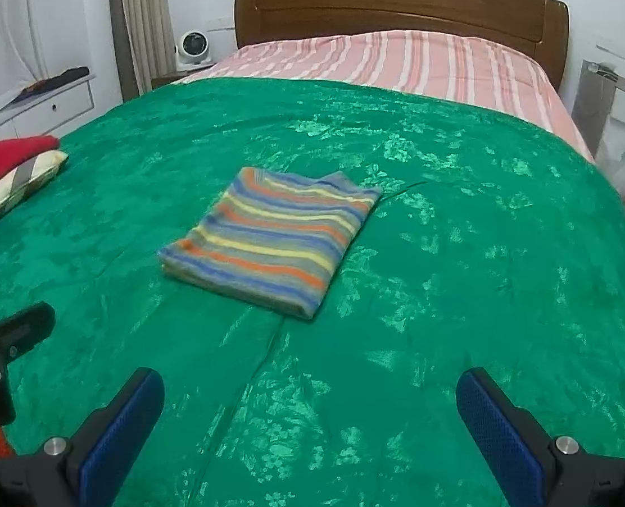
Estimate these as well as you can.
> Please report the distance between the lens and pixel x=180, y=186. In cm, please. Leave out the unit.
58.7
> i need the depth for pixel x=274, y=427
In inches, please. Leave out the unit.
10.7
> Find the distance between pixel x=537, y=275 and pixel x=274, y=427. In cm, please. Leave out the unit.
39.0
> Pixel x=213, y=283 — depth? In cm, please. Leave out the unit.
38.8
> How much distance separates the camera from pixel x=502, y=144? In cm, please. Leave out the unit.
74.5
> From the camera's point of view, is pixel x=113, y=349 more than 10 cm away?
Yes.
